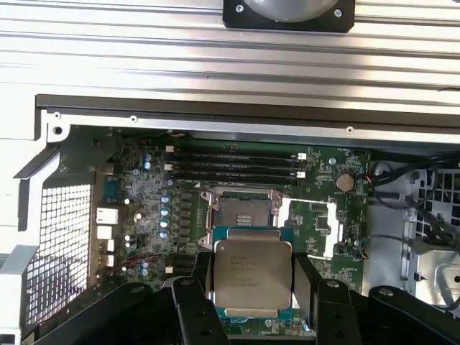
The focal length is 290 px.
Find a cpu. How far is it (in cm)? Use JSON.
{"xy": [251, 281], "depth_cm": 15.7}
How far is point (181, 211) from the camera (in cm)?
32.6
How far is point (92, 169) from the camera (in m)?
0.263
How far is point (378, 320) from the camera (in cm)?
10.3
